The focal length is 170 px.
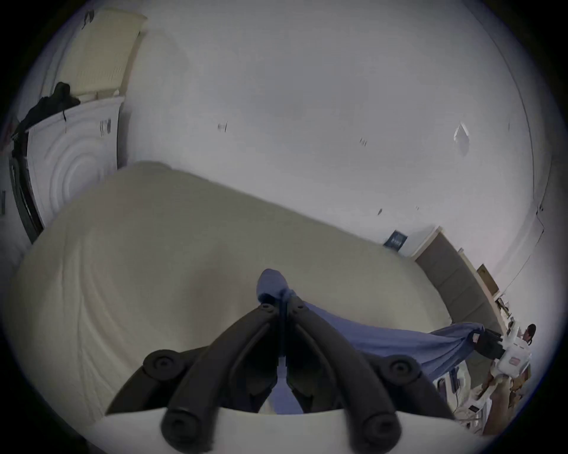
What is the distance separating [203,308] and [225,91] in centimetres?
82.1

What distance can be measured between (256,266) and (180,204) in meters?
0.37

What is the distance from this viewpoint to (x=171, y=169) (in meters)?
0.71

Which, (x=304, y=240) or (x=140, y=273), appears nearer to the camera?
(x=140, y=273)

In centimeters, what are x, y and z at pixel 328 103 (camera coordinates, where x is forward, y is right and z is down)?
(59.3, 19.3, -54.6)

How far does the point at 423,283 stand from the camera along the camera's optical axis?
2.676ft

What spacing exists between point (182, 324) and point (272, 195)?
715mm

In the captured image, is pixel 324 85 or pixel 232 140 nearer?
pixel 324 85

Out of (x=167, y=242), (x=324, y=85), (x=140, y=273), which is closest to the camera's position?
(x=140, y=273)

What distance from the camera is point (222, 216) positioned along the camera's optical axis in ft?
1.98

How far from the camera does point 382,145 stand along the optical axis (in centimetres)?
69.0

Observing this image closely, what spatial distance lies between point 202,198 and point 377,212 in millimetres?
954

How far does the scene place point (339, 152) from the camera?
72.7 cm

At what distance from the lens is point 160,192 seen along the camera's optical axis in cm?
54.3

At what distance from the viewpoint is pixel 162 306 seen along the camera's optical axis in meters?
0.28

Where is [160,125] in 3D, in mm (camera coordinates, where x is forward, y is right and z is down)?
(605, -644, -530)

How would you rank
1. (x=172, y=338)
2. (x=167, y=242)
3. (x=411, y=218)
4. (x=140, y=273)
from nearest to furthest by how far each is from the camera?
(x=172, y=338) < (x=140, y=273) < (x=167, y=242) < (x=411, y=218)

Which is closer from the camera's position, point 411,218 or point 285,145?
point 285,145

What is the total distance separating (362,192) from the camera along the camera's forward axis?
849 mm

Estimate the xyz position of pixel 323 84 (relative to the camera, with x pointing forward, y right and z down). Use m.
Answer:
(0.540, 0.169, -0.618)

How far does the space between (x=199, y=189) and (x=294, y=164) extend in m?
0.46

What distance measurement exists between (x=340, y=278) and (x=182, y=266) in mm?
526

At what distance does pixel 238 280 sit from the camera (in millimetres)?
423
